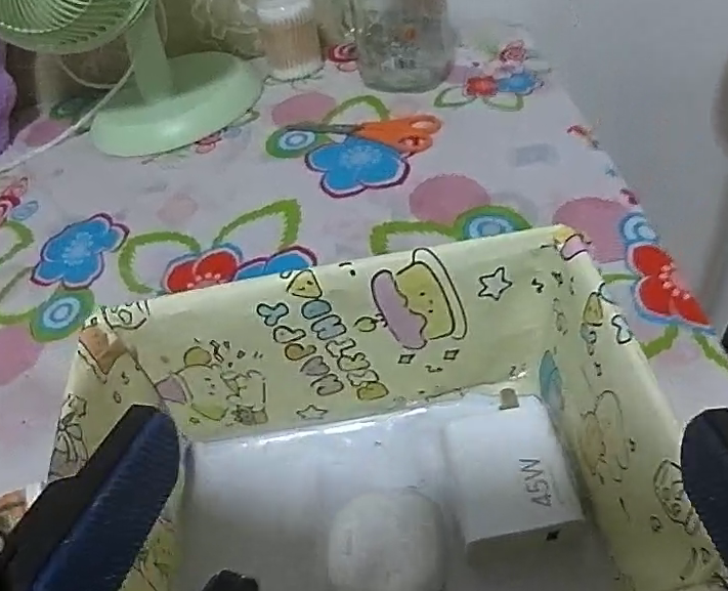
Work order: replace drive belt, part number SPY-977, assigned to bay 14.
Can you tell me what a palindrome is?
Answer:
A palindrome is a word or phrase that reads the same forwards and backwards, such as 'level'.
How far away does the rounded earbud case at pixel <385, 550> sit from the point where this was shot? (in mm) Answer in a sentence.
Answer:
That's 225 millimetres.
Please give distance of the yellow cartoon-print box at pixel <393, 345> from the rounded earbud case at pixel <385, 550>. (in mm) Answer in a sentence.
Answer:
I get 83 millimetres.
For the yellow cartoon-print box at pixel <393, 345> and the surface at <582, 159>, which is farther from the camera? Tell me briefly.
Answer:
The surface at <582, 159>.
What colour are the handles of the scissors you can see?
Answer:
Orange
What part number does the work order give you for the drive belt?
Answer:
SPY-977
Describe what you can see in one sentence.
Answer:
A yellow cartoon-print box holding a white block and a rounded white object sits on a flowery tablecloth, with a green fan, scissors and some containers behind it.
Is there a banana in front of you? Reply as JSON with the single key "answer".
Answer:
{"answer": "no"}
